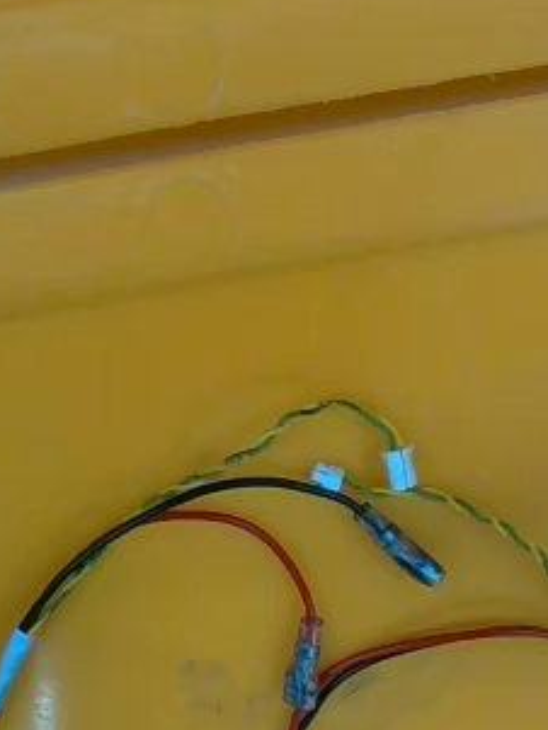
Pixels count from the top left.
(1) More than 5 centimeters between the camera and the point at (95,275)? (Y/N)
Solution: Y
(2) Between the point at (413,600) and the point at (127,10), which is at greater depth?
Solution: the point at (413,600)
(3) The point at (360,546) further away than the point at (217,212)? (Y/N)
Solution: Y
